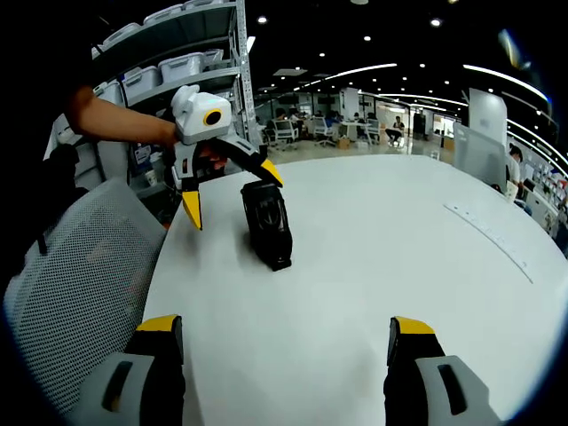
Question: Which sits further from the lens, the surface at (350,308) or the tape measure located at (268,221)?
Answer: The tape measure located at (268,221), I'd say.

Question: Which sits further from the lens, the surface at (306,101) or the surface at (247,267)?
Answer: The surface at (306,101), I'd say.

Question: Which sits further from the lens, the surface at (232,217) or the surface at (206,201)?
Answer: The surface at (206,201), I'd say.

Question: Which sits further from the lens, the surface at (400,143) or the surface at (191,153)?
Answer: The surface at (400,143), I'd say.

